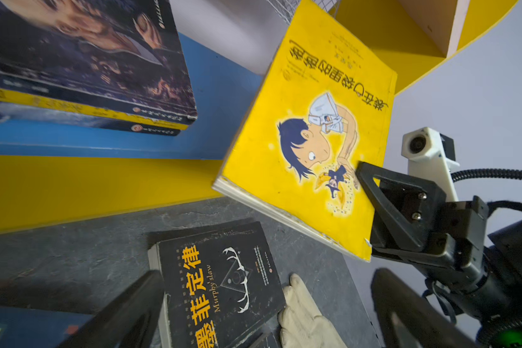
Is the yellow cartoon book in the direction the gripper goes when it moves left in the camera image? No.
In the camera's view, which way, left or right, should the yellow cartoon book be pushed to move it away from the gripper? Right.
